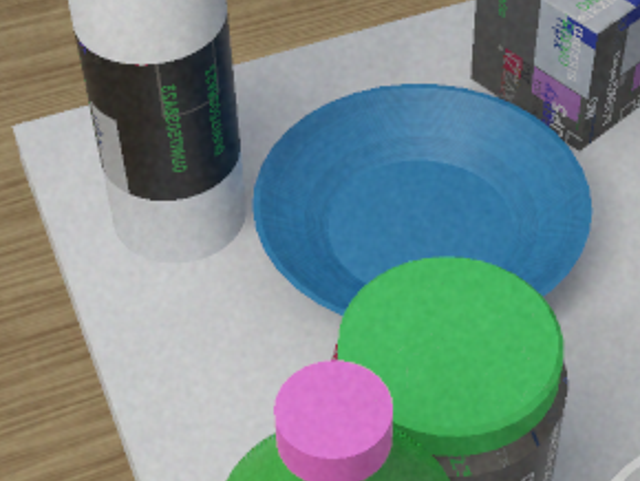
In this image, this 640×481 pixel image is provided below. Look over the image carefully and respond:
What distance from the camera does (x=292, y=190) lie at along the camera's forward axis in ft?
2.092

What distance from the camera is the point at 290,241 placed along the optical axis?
61.7 cm

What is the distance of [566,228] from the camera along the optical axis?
0.614m

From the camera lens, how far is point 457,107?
26.18 inches

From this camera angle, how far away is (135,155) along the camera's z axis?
0.582 m

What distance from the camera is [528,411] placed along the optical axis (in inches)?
17.39

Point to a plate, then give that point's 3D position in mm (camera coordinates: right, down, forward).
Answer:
[418, 190], at (44, -22, 650)

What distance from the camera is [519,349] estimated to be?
0.455 metres

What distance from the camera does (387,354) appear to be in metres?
0.456
